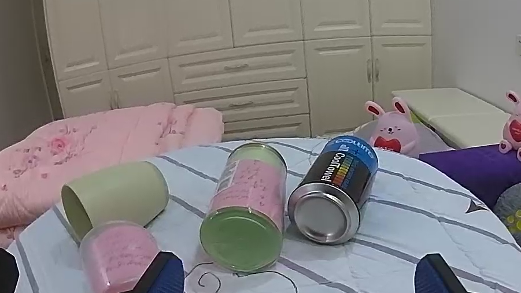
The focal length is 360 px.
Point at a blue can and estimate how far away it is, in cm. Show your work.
Pixel: (328, 201)
Opposite edges: (303, 178), (367, 199)
Apparent size = sqrt((367 - 303)^2 + (199 - 178)^2) = 67 px
Actual size ≈ 5.7 cm
Distance = focal length * actual size / apparent size = 360 * 5.7 / 67 = 30.6 cm
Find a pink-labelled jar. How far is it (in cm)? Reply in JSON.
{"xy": [119, 250], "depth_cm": 22.9}
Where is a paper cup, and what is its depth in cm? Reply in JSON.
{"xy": [132, 193], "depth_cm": 32.6}
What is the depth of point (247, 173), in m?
0.309
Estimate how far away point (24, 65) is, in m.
2.559
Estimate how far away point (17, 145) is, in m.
1.067
